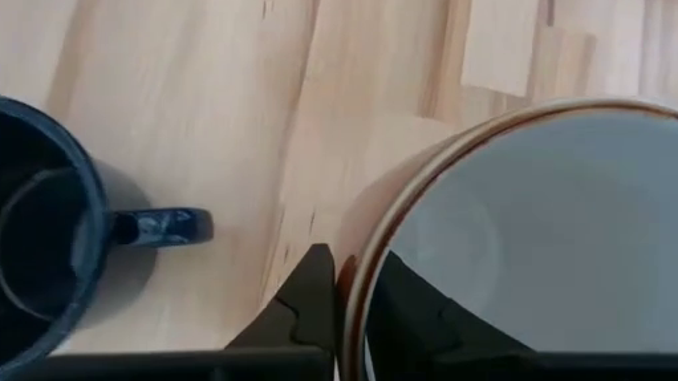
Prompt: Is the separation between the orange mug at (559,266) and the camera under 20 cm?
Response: Yes.

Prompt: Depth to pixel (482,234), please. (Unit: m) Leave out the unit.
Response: 0.141

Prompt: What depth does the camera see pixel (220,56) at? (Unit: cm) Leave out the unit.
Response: 24.5

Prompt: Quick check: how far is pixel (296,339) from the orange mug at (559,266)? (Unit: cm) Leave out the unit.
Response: 10.2

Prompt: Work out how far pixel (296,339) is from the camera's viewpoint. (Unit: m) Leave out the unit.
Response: 0.062

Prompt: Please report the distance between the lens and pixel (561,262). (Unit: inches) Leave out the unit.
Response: 5.2

